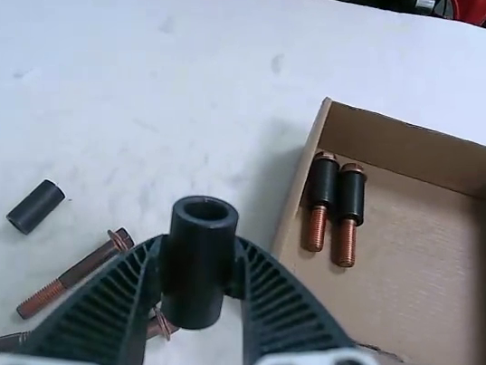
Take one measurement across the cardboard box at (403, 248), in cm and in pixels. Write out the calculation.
Physical size ≈ 14.4 cm
Opposite edges: (373, 350), (439, 133)
Size in pixels = √((439 − 373)² + (350 − 133)²) = 227 px
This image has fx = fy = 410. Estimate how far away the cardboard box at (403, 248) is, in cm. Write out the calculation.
Depth = focal length × physical size ÷ size in pixels = 410 × 14.4 ÷ 227 = 26.0 cm
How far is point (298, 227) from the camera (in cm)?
28.1
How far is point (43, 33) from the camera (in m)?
0.39
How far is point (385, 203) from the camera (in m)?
0.29
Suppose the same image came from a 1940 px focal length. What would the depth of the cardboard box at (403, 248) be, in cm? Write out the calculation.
Depth = focal length × physical size ÷ size in pixels = 1940 × 14.4 ÷ 227 = 123.1 cm
